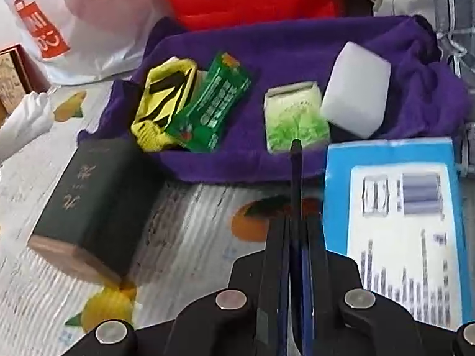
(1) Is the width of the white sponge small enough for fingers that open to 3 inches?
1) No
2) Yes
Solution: 2) Yes
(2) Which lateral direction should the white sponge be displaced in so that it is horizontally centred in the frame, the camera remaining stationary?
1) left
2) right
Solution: 1) left
